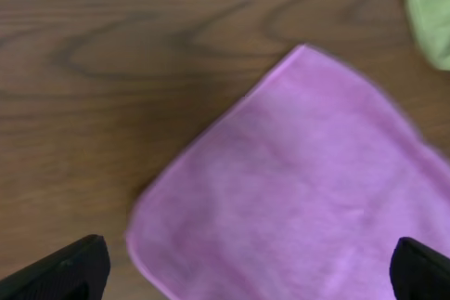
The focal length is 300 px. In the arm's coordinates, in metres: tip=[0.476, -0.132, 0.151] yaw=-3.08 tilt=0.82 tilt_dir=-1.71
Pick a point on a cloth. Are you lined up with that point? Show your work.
Cloth: at (278, 210)
Going straight down, the gripper lands at: (202, 252)
Error right in the picture ≈ 0.064 m
Error up in the picture ≈ 0.036 m
Picture right, in the arm's axes = (cos(yaw), sin(yaw)) = (cos(-3.08), sin(-3.08)) = (-0.998, -0.062)
Picture up, in the arm's axes = (-sin(yaw), cos(yaw)) = (0.062, -0.998)
Move = error right × picture right + error up × picture up = 0.064 × (-0.998, -0.062) + 0.036 × (0.062, -0.998) = (-0.062, -0.040) m
Goal = tip + move = (0.476, -0.132) + (-0.062, -0.040) = (0.414, -0.172) m
Distance to move = √((-0.062)² + (-0.040)²) = 0.074 m
Lined up (within 0.02 m)? 0.074 ≥ 0.02, so no
